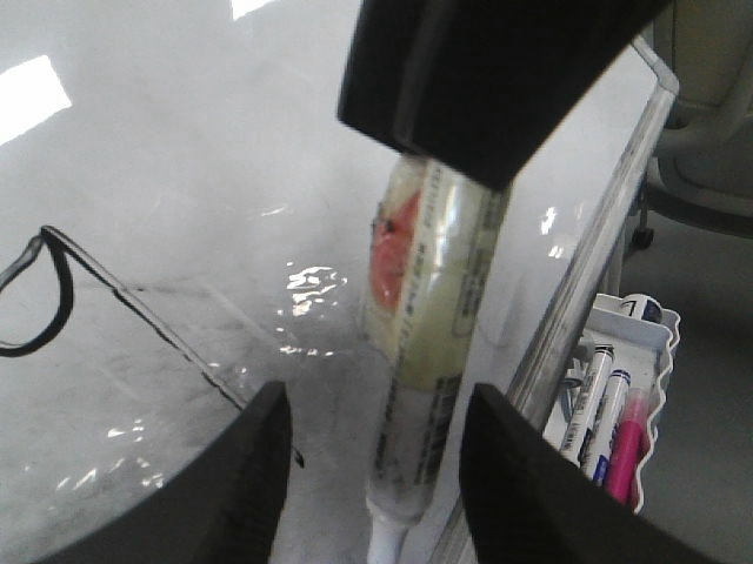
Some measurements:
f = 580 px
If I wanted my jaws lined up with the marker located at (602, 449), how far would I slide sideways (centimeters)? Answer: It's 15.9 cm to the right.
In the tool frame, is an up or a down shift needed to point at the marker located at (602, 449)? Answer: Move down.
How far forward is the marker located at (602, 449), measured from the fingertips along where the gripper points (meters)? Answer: It's 0.231 m.
